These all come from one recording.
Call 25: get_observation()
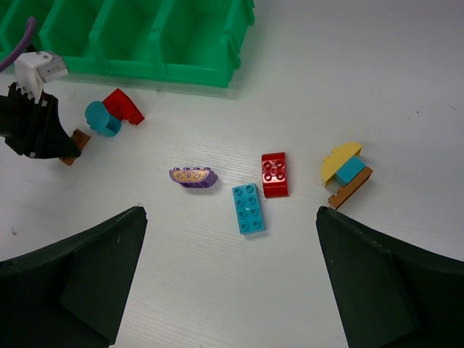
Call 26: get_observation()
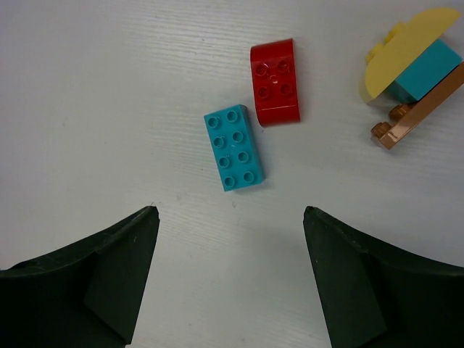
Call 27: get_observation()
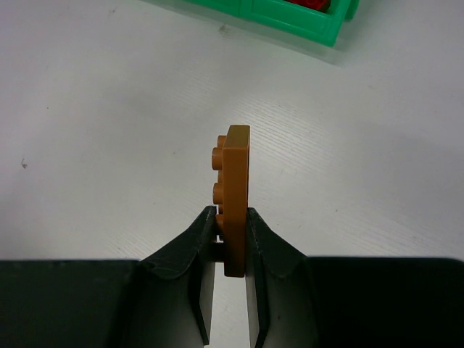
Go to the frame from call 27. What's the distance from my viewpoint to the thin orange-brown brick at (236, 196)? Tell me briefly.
About 11.4 centimetres.
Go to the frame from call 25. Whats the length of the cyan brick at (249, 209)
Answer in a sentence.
That's around 6.5 centimetres.
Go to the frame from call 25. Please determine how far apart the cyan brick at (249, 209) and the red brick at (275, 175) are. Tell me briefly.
Somewhere around 5.6 centimetres.
